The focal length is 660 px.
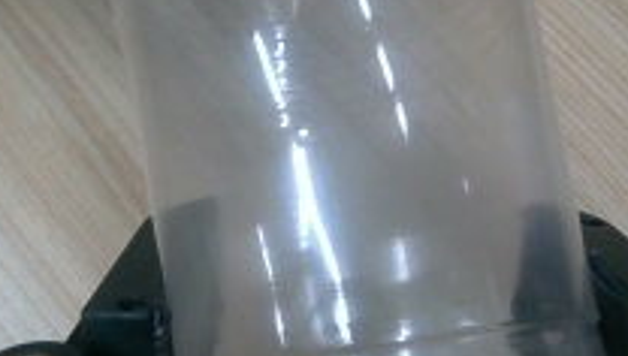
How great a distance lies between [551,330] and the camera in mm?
74

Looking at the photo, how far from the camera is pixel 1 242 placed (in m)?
0.16

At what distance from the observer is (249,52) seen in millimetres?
75

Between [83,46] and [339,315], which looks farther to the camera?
[83,46]

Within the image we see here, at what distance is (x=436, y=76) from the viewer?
0.07 m

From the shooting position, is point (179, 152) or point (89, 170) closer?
point (179, 152)

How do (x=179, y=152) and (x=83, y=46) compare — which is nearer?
(x=179, y=152)

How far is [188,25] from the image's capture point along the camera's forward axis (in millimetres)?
78

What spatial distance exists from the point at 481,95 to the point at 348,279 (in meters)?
0.03

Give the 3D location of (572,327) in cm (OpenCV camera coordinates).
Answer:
(3.0, 1.8, 7.6)

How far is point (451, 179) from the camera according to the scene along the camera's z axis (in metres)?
0.07

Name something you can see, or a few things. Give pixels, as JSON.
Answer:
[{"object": "clear plastic cup", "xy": [345, 134]}]

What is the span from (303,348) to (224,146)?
0.02 meters

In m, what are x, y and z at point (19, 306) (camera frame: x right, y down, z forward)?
(-0.071, 0.031, 0.156)

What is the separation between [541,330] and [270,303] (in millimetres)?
31

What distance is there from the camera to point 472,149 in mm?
75

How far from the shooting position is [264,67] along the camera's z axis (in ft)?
0.24
